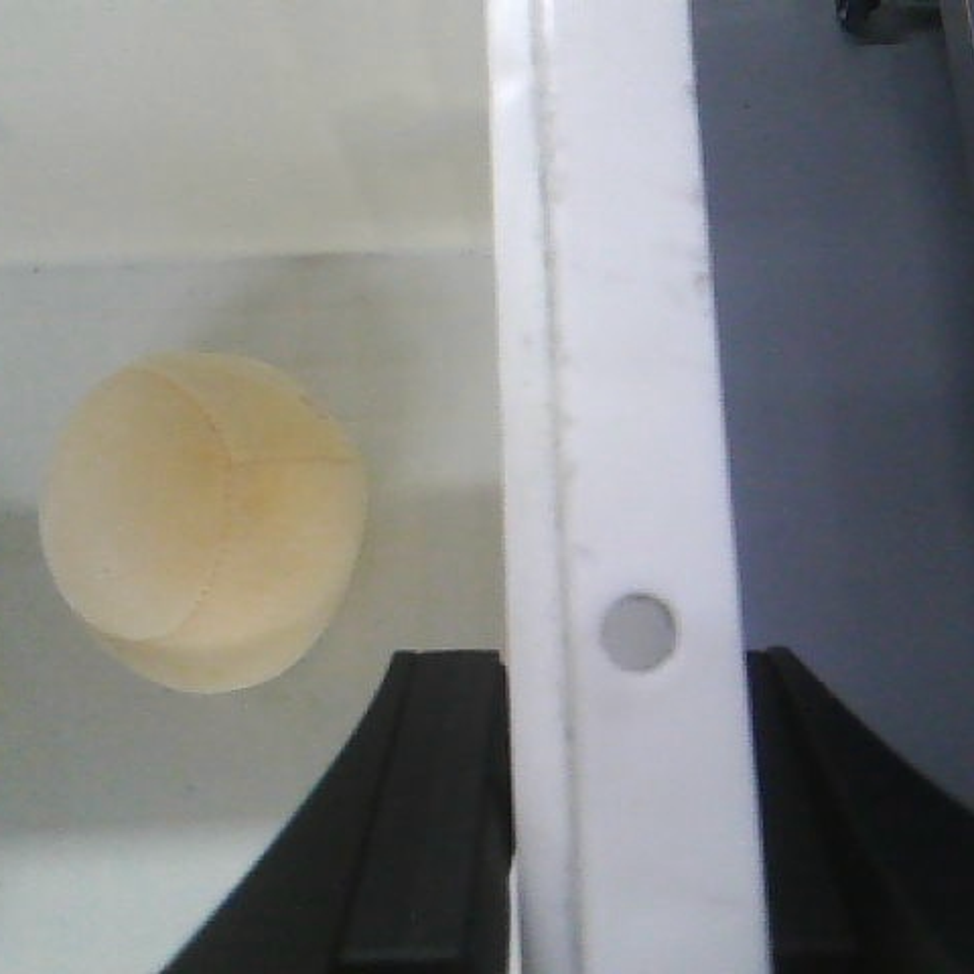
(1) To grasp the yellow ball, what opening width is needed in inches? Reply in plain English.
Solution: Approximately 3.4in.
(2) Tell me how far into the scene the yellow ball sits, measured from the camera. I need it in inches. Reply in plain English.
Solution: The depth is 9.8in.
